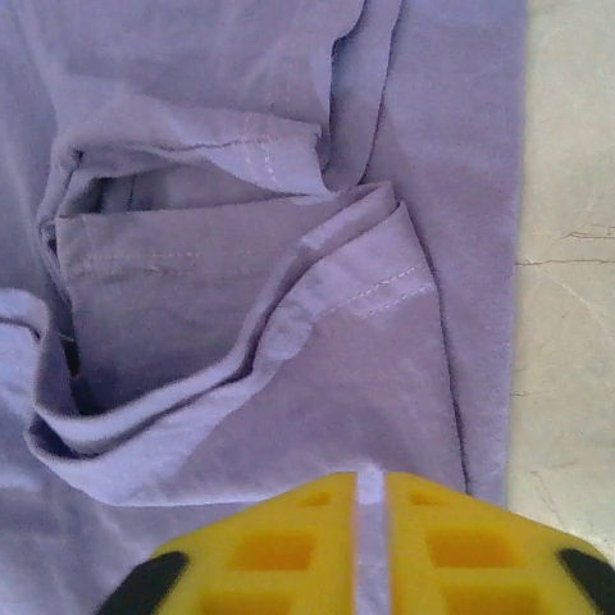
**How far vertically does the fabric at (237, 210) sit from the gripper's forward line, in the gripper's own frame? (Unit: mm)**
up 30 mm

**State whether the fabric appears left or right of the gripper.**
left

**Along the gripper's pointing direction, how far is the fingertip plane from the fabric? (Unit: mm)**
89 mm

